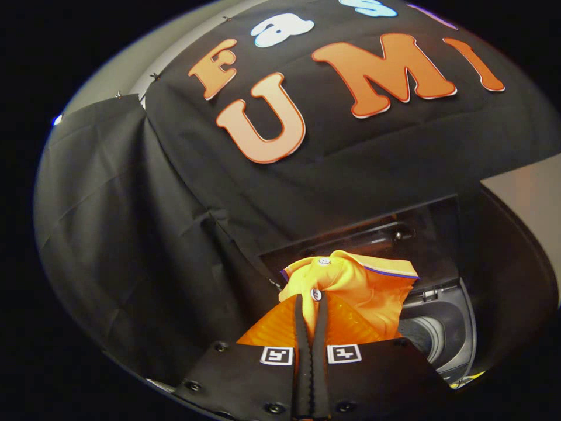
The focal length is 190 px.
(1) For this image, is the washing machine at (446, 333) less than 9 cm away from the camera?
Solution: no
(2) Does point (317, 135) or point (184, 223) sit farther from the camera?
Solution: point (184, 223)
(3) Is the distance from the camera to point (236, 197) greater than the distance to point (323, 84)?
Solution: yes
(4) How far would I have to move to get from the washing machine at (446, 333) to point (323, 84) in a straight line? Give it in cm.
Solution: 81.4
(5) If I drew a straight line from point (324, 76) to point (236, 197), how long would it be? Give it in cm.
Solution: 65.4
(6) Which sits in front relative to the camera, point (336, 75) or point (421, 192)?
Solution: point (336, 75)
(7) Need depth of point (324, 76) from the camera. Give it in cm.
Solution: 44.1
